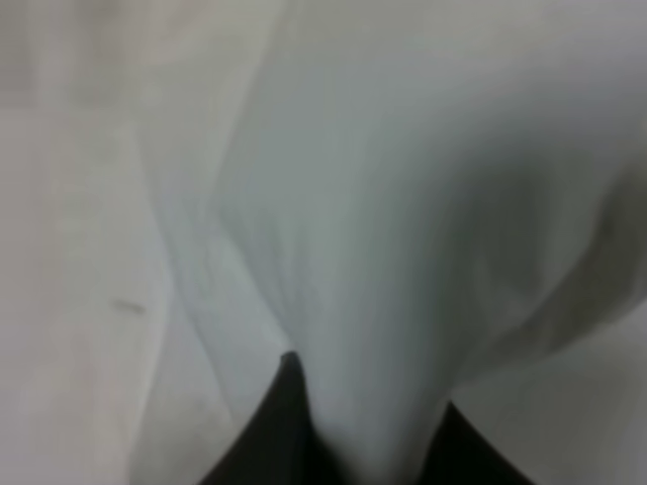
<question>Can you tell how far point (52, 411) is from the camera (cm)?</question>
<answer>22.0 cm</answer>
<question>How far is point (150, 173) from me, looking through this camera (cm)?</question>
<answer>21.6 cm</answer>
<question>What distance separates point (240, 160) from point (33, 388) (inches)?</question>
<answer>4.3 in</answer>
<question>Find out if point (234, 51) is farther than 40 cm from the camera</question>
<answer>no</answer>
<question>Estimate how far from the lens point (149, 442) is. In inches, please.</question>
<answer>9.3 in</answer>
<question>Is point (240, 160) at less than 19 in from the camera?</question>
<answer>yes</answer>
